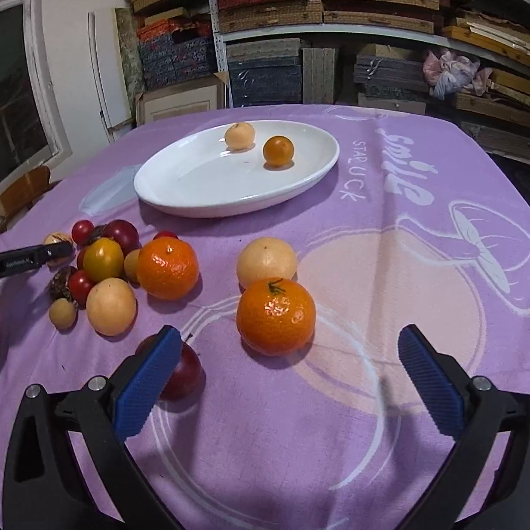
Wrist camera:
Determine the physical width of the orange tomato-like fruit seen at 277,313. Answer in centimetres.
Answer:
4.4 centimetres
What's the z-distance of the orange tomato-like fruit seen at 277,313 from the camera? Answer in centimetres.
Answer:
13.6 centimetres
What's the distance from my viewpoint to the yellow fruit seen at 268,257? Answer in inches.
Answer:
7.0 inches
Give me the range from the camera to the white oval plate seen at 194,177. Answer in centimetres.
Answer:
32.3 centimetres
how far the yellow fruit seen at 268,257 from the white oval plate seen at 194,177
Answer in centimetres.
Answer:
21.1 centimetres
